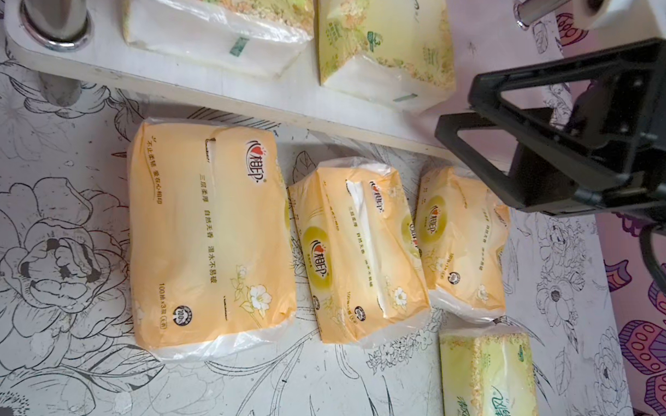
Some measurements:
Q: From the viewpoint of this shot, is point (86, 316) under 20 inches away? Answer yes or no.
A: Yes
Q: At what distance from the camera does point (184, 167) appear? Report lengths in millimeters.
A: The depth of point (184, 167) is 218 millimeters.
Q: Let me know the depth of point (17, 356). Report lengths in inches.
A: The distance from the camera to point (17, 356) is 7.0 inches.
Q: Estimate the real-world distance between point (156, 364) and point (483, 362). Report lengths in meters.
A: The vector from point (156, 364) to point (483, 362) has a length of 0.285 meters.
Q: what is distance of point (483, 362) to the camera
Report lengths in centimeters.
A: In this image, the depth of point (483, 362) is roughly 34.8 centimeters.
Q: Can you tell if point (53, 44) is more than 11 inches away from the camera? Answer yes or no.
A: No
